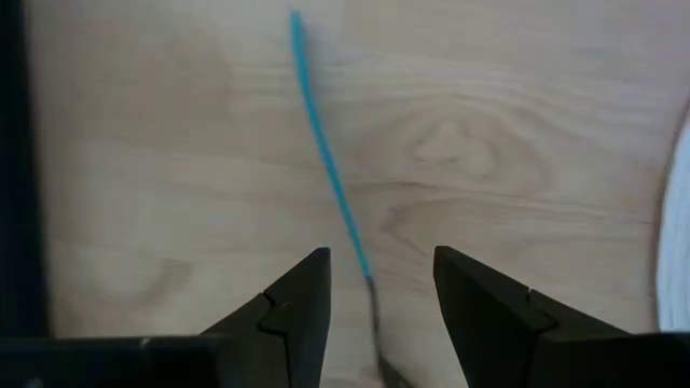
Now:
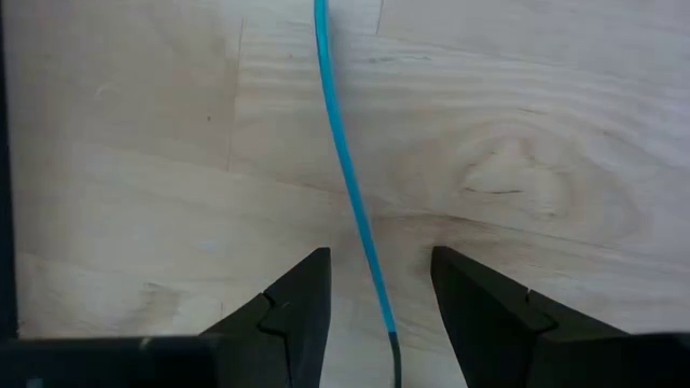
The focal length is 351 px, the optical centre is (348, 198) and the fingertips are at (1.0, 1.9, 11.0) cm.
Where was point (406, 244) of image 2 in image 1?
[374, 207]
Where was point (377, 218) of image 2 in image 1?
[350, 188]
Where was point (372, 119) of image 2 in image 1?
[342, 109]
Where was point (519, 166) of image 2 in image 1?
[457, 140]
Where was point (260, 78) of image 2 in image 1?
[249, 82]
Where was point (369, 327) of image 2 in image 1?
[347, 276]
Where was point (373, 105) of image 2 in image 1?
[342, 98]
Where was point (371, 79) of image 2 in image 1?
[339, 78]
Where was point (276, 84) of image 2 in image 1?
[262, 87]
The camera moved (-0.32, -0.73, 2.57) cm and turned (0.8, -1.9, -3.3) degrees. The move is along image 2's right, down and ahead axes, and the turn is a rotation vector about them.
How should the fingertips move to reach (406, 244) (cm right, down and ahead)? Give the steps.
In image 1: (374, 207)
Lens distortion: small
With the camera's turn undone = (374, 207) rotated by (-0.8, 1.9, 3.3) degrees = (385, 214)
Disparity in y = 214 - 244 = -30 px
Pixels from centre = 214 - 198 = 16 px
Depth = (focal length * move down - pixels from centre * move ahead) / disparity = (351 * (-0.73) - 16 * 2.57) / (-30) = (-256.23 - 41.12) / (-30) = -297.35 / (-30) = 9.9 cm
Right of the camera = (x - centre x) * depth / focal length = (406 - 348) * 9.9 / 351 = 1.6 cm
Down from the camera = (y - centre y) * depth / focal length = (244 - 198) * 9.9 / 351 = 1.3 cm
From the fingertips = (right, down, depth) - fingertips = (1.6, 1.3, 9.9) - (1.0, 1.9, 11.0) = (0.6, -0.6, -1.1) cm
Between the fingers? yes
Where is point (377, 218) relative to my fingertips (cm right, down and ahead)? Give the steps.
In image 1: (350, 188)
Lens distortion: small
With the camera's turn undone = (350, 188) rotated by (-0.8, 1.9, 3.3) degrees = (362, 193)
Disparity in y = 193 - 218 = -25 px
Pixels from centre = 193 - 198 = -5 px
Depth = (focal length * move down - pixels from centre * move ahead) / disparity = (351 * (-0.73) - (-5) * 2.57) / (-25) = (-256.23 - (-12.85)) / (-25) = -243.38 / (-25) = 9.7 cm
Right of the camera = (x - centre x) * depth / focal length = (377 - 348) * 9.7 / 351 = 0.8 cm
Down from the camera = (y - centre y) * depth / focal length = (218 - 198) * 9.7 / 351 = 0.6 cm
From the fingertips = (right, down, depth) - fingertips = (0.8, 0.6, 9.7) - (1.0, 1.9, 11.0) = (-0.2, -1.3, -1.3) cm
Between the fingers? maybe
